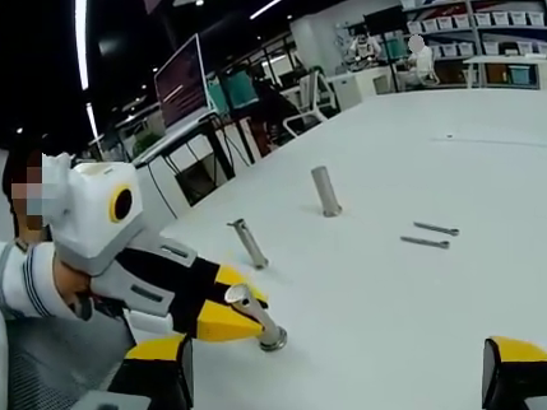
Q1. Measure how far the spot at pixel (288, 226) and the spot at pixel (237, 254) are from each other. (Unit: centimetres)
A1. 8.0

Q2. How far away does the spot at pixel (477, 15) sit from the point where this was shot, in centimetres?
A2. 277.5

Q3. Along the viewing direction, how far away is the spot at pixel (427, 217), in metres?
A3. 0.264

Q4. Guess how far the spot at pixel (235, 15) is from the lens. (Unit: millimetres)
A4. 1566

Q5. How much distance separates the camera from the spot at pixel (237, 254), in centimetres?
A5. 36.2

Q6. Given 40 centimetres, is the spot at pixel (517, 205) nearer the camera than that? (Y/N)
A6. Y.

